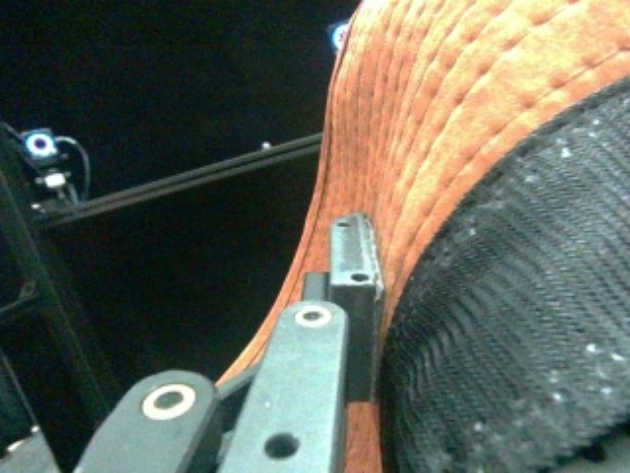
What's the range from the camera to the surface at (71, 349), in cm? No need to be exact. about 125 centimeters
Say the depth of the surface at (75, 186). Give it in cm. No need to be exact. about 121 centimeters
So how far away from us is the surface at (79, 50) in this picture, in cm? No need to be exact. about 119 centimeters
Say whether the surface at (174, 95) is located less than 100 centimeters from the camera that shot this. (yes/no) no
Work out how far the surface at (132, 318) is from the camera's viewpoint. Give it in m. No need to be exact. about 1.34 meters
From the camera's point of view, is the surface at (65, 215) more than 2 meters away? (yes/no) no
